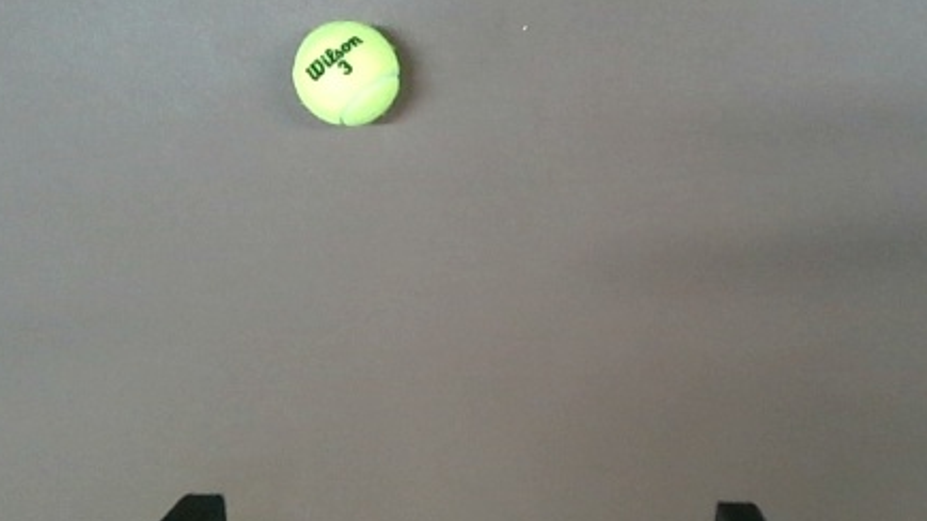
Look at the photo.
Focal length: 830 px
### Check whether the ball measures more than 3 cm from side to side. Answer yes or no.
yes

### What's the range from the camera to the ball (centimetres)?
about 52.1 cm

